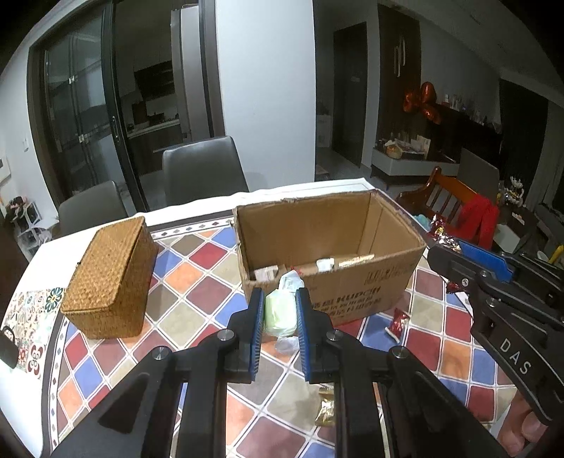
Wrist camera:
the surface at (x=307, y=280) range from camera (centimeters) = 21
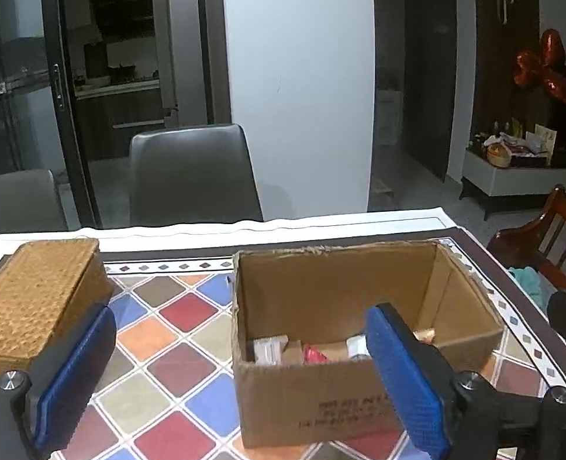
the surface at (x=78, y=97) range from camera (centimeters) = 291
